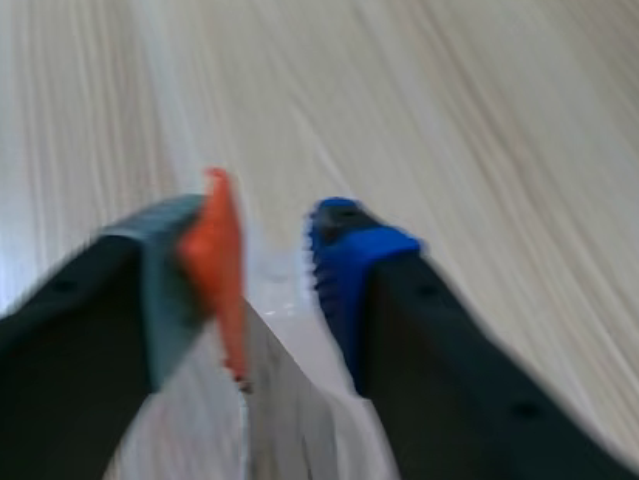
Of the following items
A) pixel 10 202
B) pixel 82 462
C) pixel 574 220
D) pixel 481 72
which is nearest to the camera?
pixel 82 462

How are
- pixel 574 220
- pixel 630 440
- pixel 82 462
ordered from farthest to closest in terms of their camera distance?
pixel 574 220, pixel 630 440, pixel 82 462

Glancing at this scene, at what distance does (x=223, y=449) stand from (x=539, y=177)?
214mm

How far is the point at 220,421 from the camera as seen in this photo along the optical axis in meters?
0.282

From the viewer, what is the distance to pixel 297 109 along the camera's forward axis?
35.6 cm

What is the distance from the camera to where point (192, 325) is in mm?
119

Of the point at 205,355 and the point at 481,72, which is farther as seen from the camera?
the point at 481,72

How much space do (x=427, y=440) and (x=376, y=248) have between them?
3.1 centimetres

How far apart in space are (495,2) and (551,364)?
0.775ft

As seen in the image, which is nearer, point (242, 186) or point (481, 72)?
point (242, 186)

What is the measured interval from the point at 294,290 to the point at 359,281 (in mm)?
212

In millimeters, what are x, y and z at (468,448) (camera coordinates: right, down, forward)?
(16, 23, 68)

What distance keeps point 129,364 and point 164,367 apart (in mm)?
13

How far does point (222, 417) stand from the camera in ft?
0.929

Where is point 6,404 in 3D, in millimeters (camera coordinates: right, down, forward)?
(-36, 19, 71)

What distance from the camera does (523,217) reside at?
0.318 metres

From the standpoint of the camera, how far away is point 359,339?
105mm

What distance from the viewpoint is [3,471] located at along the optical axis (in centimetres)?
7.1

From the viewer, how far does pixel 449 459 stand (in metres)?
0.073

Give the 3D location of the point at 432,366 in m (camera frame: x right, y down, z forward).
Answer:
(0.014, 0.016, 0.077)

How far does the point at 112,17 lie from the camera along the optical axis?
39.6 cm

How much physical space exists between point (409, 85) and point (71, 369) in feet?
1.017

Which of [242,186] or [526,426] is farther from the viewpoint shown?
[242,186]
